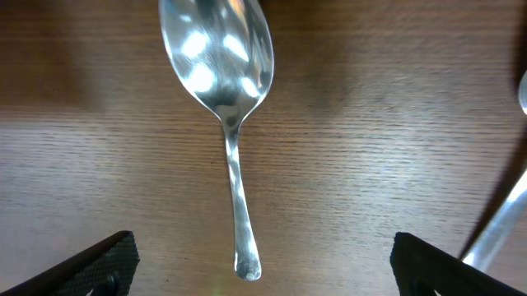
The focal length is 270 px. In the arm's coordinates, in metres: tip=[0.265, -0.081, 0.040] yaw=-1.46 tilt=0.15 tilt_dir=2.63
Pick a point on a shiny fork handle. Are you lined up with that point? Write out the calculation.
Shiny fork handle: at (483, 250)
Spot straight below the gripper: (270, 162)
Gap right in the picture ≈ 0.128 m
Gap up in the picture ≈ -0.053 m
Picture right, in the arm's axes = (cos(yaw), sin(yaw)) = (cos(-1.46), sin(-1.46)) = (0.111, -0.994)
Picture up, in the arm's axes = (-sin(yaw), cos(yaw)) = (0.994, 0.111)
Move = gap right × picture right + gap up × picture up = 0.128 × (0.111, -0.994) + (-0.053) × (0.994, 0.111) = (-0.038, -0.133) m
New position = tip + move = (0.265, -0.081) + (-0.038, -0.133) = (0.227, -0.214) m
Length of the move = √((-0.038)² + (-0.133)²) = 0.138 m
Lined up (within 0.02 m)? 0.138 ≥ 0.02, so no
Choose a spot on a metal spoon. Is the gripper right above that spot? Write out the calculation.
Metal spoon: at (216, 37)
Spot straight below the gripper: (270, 162)
Gap right in the picture ≈ -0.019 m
Gap up in the picture ≈ 0.064 m
Picture right, in the arm's axes = (cos(yaw), sin(yaw)) = (cos(-1.46), sin(-1.46)) = (0.111, -0.994)
Picture up, in the arm's axes = (-sin(yaw), cos(yaw)) = (0.994, 0.111)
Move = gap right × picture right + gap up × picture up = -0.019 × (0.111, -0.994) + 0.064 × (0.994, 0.111) = (0.062, 0.026) m
New position = tip + move = (0.265, -0.081) + (0.062, 0.026) = (0.327, -0.055) m
Length of the move = √(0.062² + 0.026²) = 0.067 m
Lined up (within 0.02 m)? 0.067 ≥ 0.02, so no
